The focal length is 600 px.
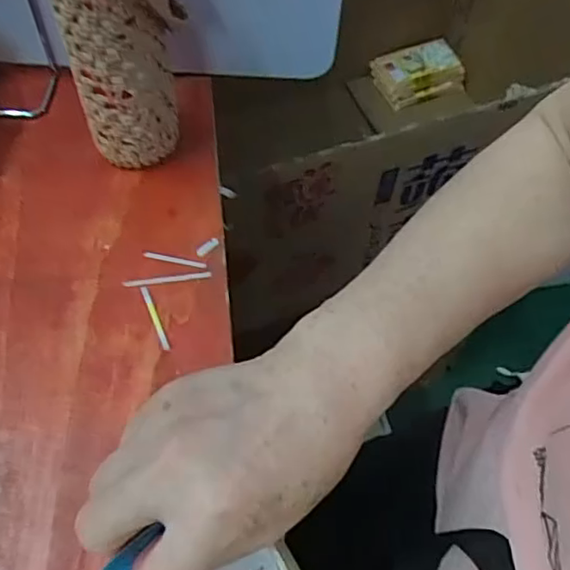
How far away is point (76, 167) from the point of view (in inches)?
16.03

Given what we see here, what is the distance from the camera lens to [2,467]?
298mm

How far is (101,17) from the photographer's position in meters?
0.306

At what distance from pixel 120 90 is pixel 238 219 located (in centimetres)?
24.4

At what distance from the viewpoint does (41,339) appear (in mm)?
334

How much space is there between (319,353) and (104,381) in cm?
12.5

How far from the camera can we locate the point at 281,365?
27.1 cm

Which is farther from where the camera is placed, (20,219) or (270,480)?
(20,219)

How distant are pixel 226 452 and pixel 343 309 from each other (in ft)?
0.291

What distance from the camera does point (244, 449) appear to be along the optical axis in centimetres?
24.1

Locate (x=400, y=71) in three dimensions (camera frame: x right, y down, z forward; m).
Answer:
(0.193, -0.357, 1.004)

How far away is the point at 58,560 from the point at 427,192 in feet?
1.743

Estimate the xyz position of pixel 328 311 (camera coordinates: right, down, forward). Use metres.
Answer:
(0.021, 0.012, 0.286)

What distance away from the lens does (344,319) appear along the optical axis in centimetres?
28.1

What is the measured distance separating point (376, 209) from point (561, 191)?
0.352 metres

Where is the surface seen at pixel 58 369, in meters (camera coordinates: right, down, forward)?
(-0.122, 0.046, 0.324)

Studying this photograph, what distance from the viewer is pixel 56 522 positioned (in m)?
0.286

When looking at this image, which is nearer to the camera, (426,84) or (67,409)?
(67,409)

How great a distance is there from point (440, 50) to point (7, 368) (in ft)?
3.000

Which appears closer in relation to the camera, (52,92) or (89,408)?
(89,408)

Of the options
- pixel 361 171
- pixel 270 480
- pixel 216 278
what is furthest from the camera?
pixel 361 171

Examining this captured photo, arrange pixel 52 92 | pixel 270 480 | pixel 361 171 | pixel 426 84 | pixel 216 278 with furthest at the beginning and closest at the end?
pixel 426 84 > pixel 361 171 > pixel 52 92 > pixel 216 278 > pixel 270 480

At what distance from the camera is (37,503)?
11.41 inches
